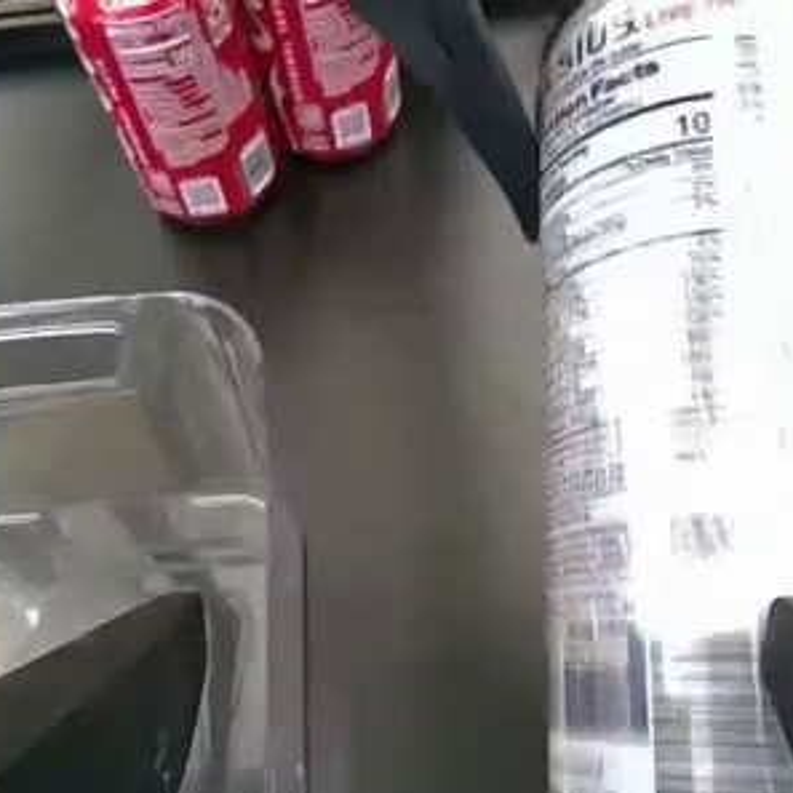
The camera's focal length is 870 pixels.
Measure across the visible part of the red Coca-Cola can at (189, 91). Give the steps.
Real span ≈ 6.1 cm
Edges: (115, 123), (254, 65)
Apparent span = √((254 − 115)² + (123 − 65)²) = 151 px
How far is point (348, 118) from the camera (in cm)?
39.1
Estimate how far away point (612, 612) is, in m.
0.12
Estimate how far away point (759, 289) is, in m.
0.12
